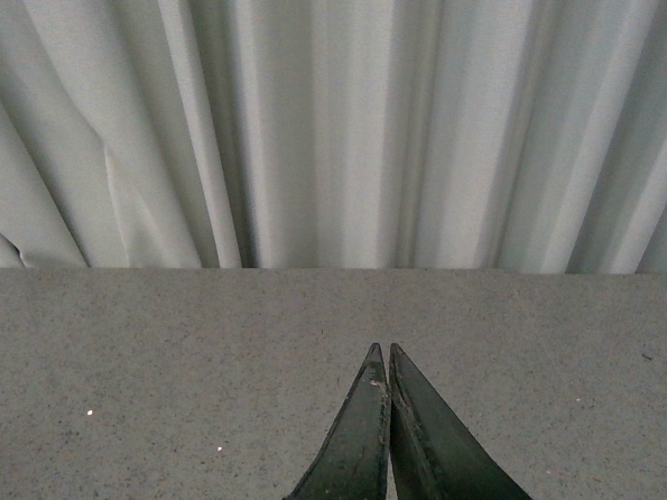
**Question:** How do the spot at (95, 34) and the spot at (228, 94) compare, which is closer to the camera?
a. the spot at (95, 34)
b. the spot at (228, 94)
**Answer:** a. the spot at (95, 34)

**Question:** Estimate the distance between the camera and the spot at (126, 332).
a. 97.0 cm
b. 13.1 cm
c. 25.6 cm
d. 49.8 cm
**Answer:** d. 49.8 cm

**Question:** Distance between the spot at (228, 94) and the spot at (609, 61) please
a. 81.6 cm
b. 161.6 cm
c. 41.1 cm
**Answer:** c. 41.1 cm

**Question:** At what distance from the camera does the spot at (609, 61) appear?
a. 93.8 cm
b. 45.5 cm
**Answer:** b. 45.5 cm

**Question:** Given 70 cm, is the spot at (563, 454) nearer the camera than that?
a. No
b. Yes
**Answer:** b. Yes

**Question:** At what distance from the camera does the spot at (520, 401) appear?
a. 82.3 cm
b. 41.3 cm
c. 327.0 cm
d. 164.0 cm
**Answer:** b. 41.3 cm

**Question:** Camera distance of the spot at (250, 415)?
a. 140.9 cm
b. 75.2 cm
c. 40.2 cm
**Answer:** c. 40.2 cm

